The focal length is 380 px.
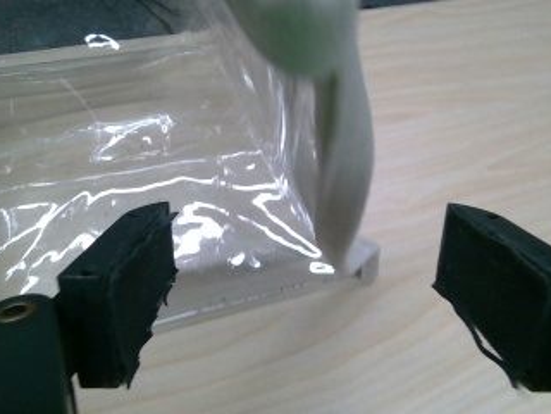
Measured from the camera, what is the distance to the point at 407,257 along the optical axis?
0.232m

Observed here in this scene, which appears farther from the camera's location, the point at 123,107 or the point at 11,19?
the point at 11,19

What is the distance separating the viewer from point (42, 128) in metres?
0.246

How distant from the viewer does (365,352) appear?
0.206 meters

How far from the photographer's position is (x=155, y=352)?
0.195 metres

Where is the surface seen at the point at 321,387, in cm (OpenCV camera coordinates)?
(2.4, 9.5, 19.6)

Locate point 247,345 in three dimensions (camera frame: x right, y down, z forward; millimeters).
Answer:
(-15, 75, 201)

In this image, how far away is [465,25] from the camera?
13.24 inches

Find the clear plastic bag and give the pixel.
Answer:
[105, 188]

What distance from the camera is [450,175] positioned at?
263 millimetres

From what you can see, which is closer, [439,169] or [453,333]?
[453,333]

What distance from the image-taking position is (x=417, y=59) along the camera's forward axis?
12.23 inches

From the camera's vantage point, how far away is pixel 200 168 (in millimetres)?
244

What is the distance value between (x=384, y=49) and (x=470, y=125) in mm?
94

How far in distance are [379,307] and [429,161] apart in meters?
0.115

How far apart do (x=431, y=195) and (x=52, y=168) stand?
248mm

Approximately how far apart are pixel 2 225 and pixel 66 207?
0.036m

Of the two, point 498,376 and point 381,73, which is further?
point 381,73
